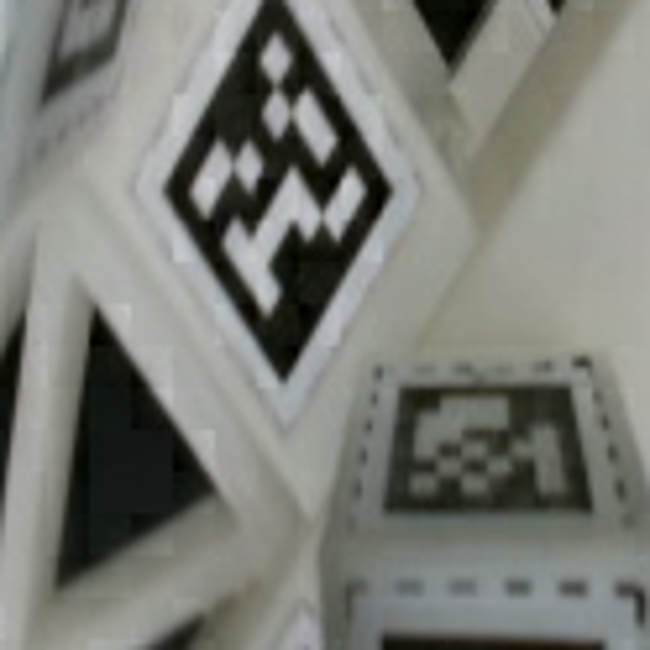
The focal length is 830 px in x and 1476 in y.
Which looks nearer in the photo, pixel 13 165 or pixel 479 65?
pixel 13 165

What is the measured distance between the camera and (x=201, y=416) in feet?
0.395

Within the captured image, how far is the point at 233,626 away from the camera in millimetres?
125

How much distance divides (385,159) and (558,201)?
0.022 m

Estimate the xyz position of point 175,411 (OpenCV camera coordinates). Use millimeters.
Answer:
(-21, 7, 120)

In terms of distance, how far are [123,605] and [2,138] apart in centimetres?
6.3

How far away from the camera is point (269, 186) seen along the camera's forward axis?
0.347 feet

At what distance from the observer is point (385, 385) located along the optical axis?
0.296 ft

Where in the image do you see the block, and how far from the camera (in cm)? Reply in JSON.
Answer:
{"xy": [495, 626], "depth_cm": 6.8}

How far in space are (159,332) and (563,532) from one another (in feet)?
0.219

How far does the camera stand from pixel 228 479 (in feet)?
0.398

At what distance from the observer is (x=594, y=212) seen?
3.94 inches

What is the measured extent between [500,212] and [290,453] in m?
0.033

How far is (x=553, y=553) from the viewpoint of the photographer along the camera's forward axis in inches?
2.63

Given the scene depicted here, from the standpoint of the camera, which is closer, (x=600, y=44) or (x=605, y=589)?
(x=605, y=589)

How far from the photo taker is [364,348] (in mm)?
108

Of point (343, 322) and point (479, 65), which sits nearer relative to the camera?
point (343, 322)

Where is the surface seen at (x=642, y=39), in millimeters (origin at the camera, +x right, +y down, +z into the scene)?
(38, -19, 96)
